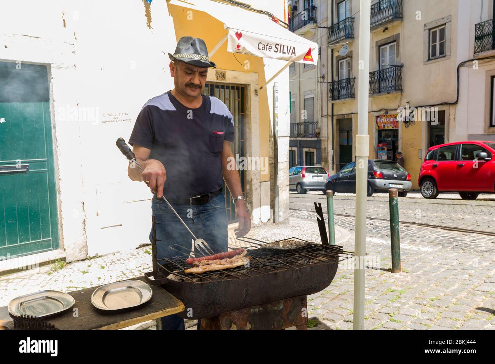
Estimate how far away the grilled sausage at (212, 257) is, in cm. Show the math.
Opposite edges: (186, 262), (244, 250)
True size ≈ 37.5 cm
Apparent size = √((244 - 186)² + (262 - 250)²) = 59 px
Focal length ≈ 440 px
Depth = focal length · true size / apparent size = 440 · 37.5 / 59 = 279.7 cm
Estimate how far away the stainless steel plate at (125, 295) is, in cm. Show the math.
Opposite edges: (90, 300), (152, 290)
True size ≈ 33.8 cm
Apparent size = √((152 - 90)² + (300 - 290)²) = 63 px
Depth = focal length · true size / apparent size = 440 · 33.8 / 63 = 236.1 cm
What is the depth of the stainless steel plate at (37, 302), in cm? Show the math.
Opposite edges: (8, 311), (73, 297)
True size ≈ 34.4 cm
Apparent size = √((73 - 8)² + (311 - 297)²) = 66 px
Depth = focal length · true size / apparent size = 440 · 34.4 / 66 = 229.3 cm
